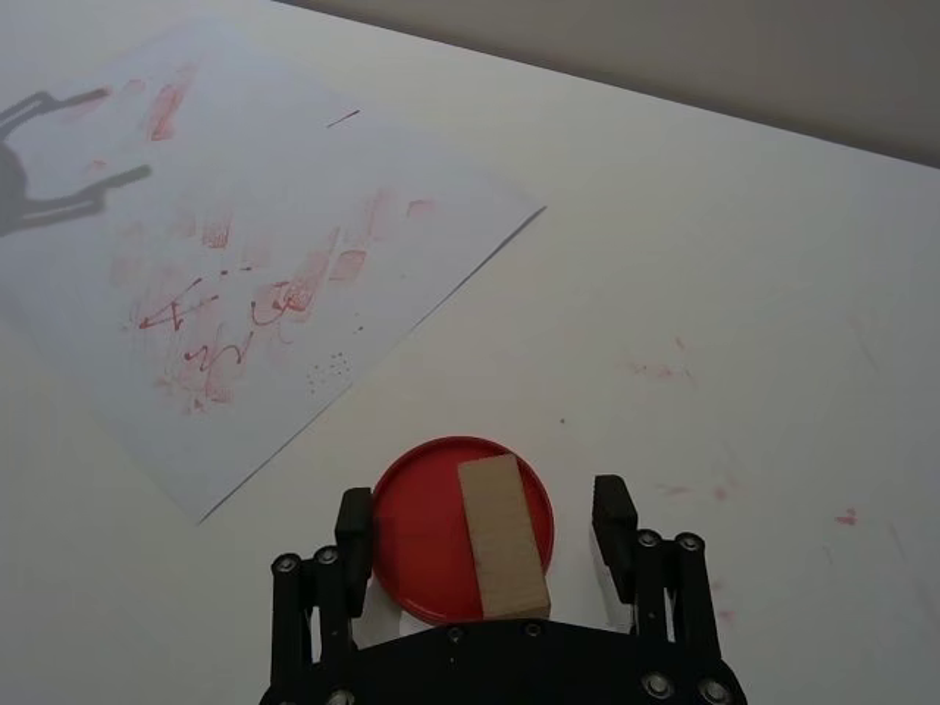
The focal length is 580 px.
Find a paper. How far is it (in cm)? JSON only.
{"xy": [222, 278], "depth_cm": 27.0}
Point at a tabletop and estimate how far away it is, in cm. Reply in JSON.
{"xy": [764, 263], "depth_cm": 26.7}
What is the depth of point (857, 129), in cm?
31.4
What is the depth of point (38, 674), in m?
0.185
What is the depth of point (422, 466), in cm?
20.0
